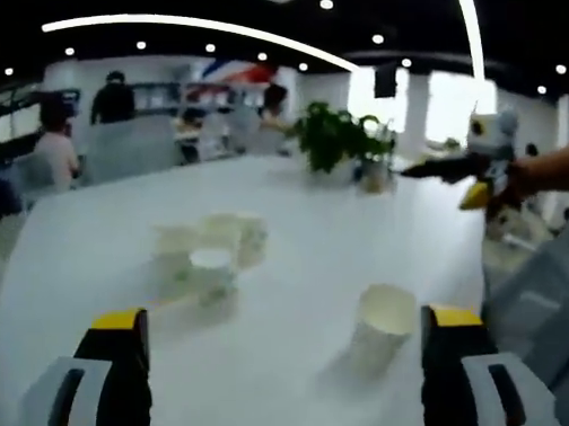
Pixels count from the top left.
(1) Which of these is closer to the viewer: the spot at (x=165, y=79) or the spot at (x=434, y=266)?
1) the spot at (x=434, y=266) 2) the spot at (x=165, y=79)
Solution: 1)
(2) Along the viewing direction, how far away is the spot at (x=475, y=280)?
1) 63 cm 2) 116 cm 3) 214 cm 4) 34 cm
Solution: 4)
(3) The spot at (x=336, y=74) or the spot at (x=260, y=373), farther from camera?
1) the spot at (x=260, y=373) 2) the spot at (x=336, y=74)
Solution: 2)
